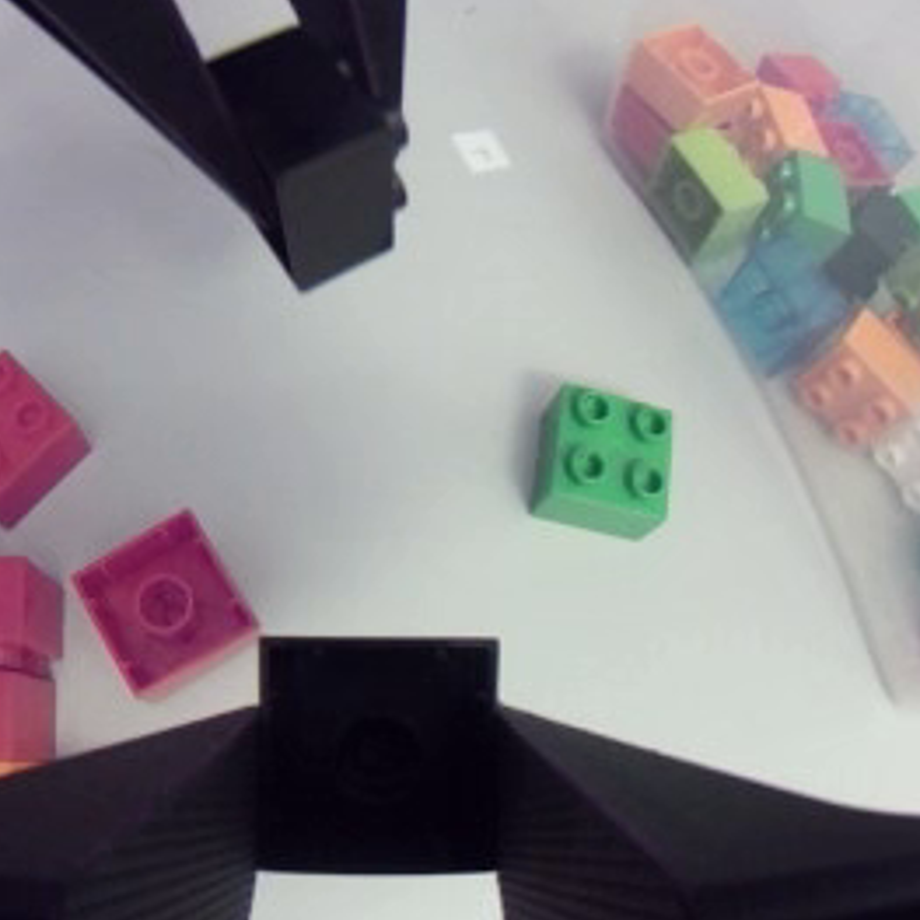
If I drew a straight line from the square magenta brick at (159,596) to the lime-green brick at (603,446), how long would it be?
approx. 11.3 centimeters

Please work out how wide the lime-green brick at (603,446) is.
approx. 3.3 centimeters

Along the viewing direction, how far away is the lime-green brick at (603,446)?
approx. 19.5 centimeters

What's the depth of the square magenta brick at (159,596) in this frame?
approx. 17.3 centimeters

